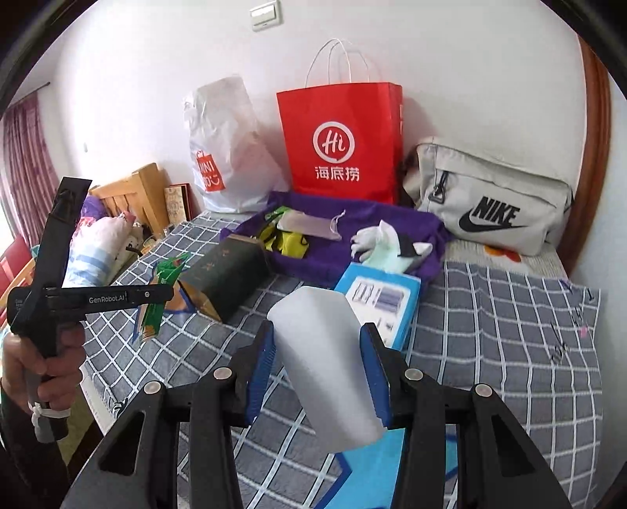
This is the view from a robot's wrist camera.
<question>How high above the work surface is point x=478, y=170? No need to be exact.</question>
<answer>roughly 13 centimeters</answer>
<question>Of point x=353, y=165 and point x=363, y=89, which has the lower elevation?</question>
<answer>point x=353, y=165</answer>
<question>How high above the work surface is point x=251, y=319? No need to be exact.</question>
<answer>roughly 0 centimeters</answer>
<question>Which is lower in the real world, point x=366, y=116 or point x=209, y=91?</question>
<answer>point x=366, y=116</answer>
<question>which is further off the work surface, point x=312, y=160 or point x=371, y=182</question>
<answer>point x=312, y=160</answer>
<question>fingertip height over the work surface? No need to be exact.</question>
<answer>roughly 13 centimeters</answer>
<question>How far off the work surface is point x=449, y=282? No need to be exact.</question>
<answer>roughly 0 centimeters</answer>
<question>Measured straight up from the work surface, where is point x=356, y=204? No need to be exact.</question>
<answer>roughly 3 centimeters</answer>
